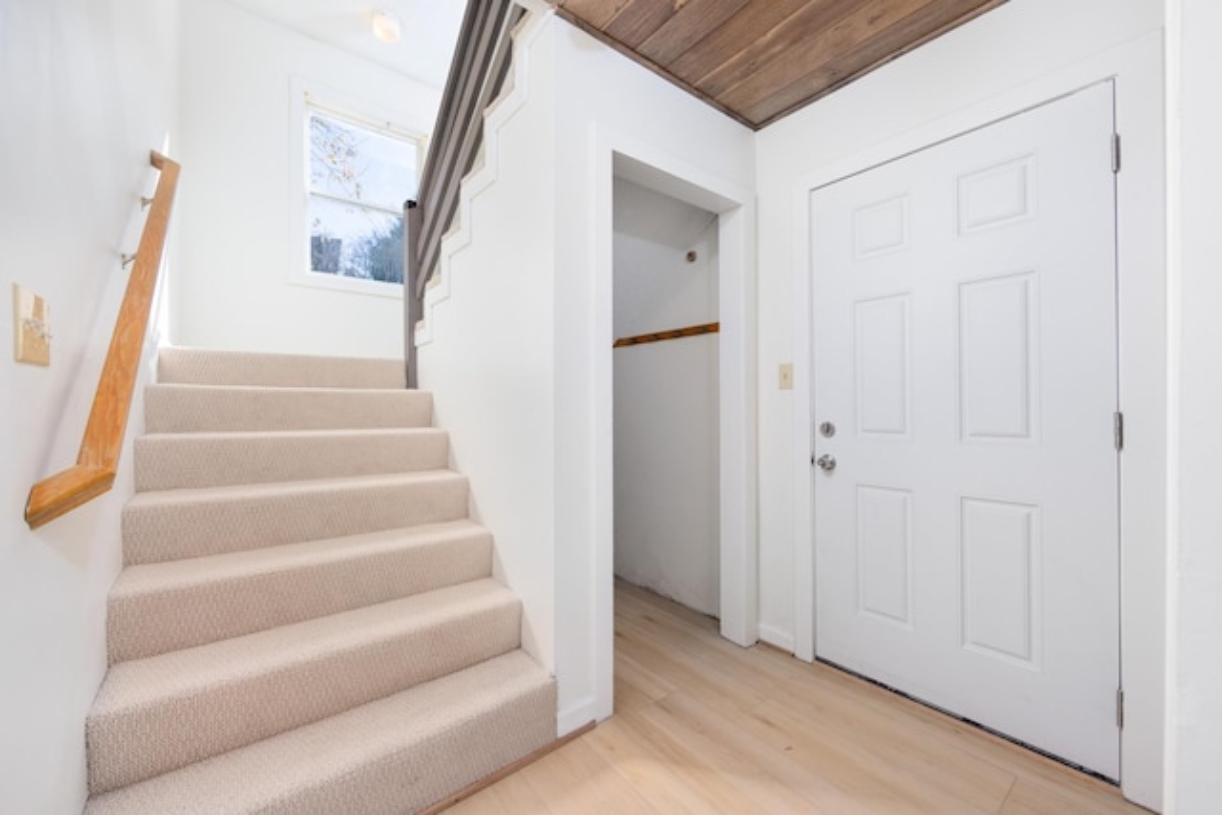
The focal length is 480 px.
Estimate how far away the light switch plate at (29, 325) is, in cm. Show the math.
Edges: (30, 291), (32, 365)
Physical size ≈ 12.7 cm
Size in pixels = √((32 - 30)² + (365 - 291)²) = 74 px
Depth = focal length · physical size / size in pixels = 480 · 12.7 / 74 = 82.4 cm
